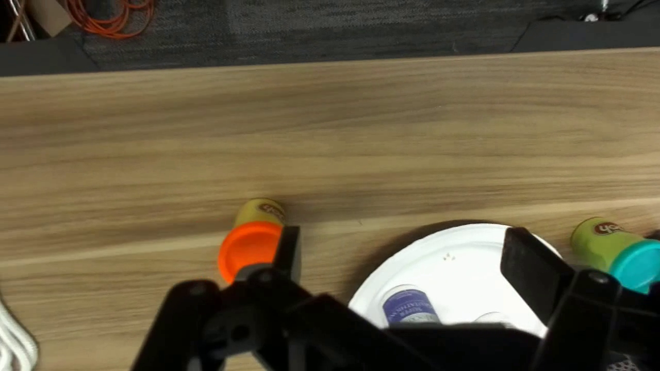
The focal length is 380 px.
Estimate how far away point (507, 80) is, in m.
0.268
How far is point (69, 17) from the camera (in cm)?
112.5
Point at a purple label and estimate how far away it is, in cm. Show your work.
Pixel: (406, 305)
Opposite edges: (382, 307), (431, 305)
Size in the image = sqrt((431 - 382)^2 + (307 - 305)^2) = 49 px
True size: about 4.0 cm
Depth = focal length * true size / size in the image = 380 * 4.0 / 49 = 31.0 cm
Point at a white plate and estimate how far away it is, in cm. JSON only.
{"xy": [447, 263], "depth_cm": 32.6}
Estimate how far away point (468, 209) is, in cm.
30.8
